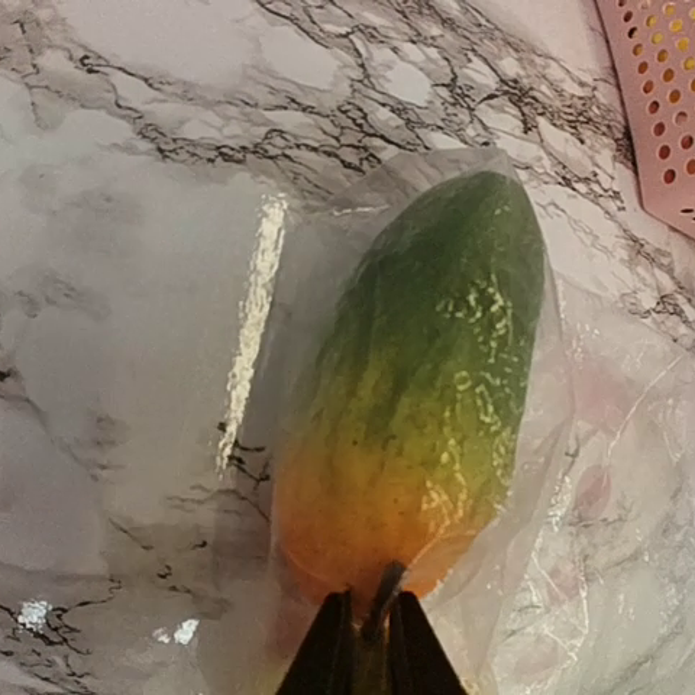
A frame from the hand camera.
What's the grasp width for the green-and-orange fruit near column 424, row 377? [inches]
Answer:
1.8 in
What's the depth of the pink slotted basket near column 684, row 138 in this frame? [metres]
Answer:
0.204 m
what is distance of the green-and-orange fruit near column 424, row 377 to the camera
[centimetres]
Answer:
9.4 cm
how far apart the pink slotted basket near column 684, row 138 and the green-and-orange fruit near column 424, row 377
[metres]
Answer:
0.227 m
